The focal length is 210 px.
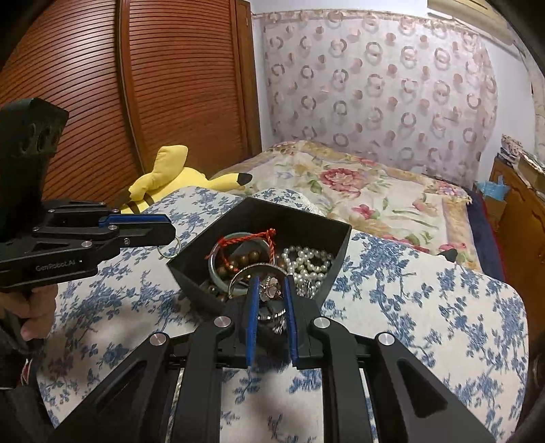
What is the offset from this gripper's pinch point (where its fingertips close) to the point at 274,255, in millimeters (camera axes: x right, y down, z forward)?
(2, -10, 89)

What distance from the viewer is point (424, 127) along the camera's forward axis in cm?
131.2

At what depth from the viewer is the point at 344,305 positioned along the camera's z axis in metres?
0.19

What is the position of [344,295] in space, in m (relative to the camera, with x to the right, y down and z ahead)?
(0.074, 0.067, 0.198)

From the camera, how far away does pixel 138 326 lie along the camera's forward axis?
0.585 ft

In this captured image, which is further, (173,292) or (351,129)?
(351,129)

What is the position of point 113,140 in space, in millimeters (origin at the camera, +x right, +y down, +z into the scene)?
(-639, -360, 613)

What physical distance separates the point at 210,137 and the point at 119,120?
524mm

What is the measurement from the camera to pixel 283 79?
1730 millimetres

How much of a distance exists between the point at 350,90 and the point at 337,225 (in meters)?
1.92

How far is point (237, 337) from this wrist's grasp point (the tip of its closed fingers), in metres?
0.06

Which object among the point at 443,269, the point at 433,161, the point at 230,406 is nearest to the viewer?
the point at 230,406

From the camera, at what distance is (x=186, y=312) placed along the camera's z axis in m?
0.20

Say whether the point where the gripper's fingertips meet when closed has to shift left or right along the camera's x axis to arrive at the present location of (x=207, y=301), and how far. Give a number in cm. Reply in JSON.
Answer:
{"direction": "left", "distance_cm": 5.3}

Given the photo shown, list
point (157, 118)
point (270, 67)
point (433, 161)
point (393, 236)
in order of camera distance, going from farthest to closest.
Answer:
point (270, 67) > point (433, 161) > point (157, 118) > point (393, 236)

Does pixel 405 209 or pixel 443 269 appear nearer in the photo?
pixel 443 269

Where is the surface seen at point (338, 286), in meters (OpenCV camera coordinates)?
(0.071, 0.060, 0.207)

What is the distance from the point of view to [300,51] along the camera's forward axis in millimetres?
1453

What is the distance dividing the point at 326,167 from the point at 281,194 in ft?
1.73

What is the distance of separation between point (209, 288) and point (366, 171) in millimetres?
1127

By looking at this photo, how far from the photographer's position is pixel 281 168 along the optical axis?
3.608 ft

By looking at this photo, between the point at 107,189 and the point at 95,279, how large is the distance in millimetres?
640

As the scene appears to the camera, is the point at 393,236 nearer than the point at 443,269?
No

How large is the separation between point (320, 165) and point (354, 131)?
0.92 meters

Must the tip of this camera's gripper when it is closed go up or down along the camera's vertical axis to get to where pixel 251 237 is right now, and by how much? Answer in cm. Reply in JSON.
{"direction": "up", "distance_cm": 2.8}

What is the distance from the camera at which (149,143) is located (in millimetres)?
735

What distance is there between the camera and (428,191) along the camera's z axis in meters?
0.89
